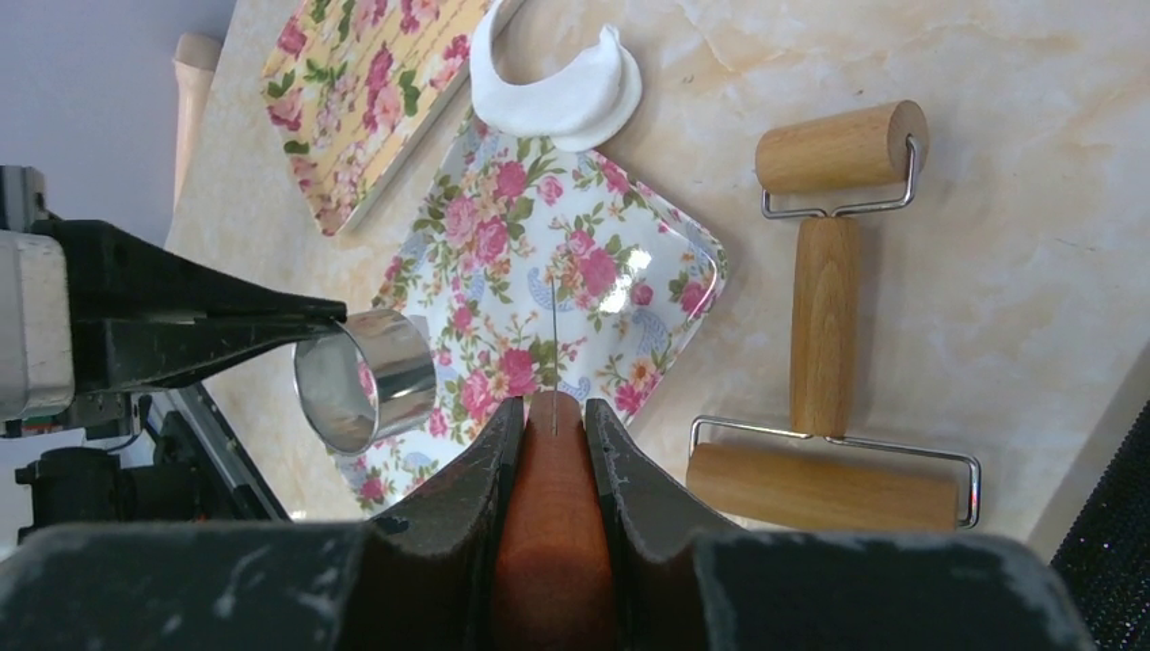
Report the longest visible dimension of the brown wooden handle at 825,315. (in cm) 8.9 centimetres
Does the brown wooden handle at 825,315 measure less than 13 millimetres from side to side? no
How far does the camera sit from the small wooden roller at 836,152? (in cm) 22.6 centimetres
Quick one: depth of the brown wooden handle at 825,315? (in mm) 237 millimetres
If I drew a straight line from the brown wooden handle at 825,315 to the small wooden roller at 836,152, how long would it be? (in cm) 6.4 centimetres
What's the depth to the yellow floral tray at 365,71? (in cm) 46.4 centimetres
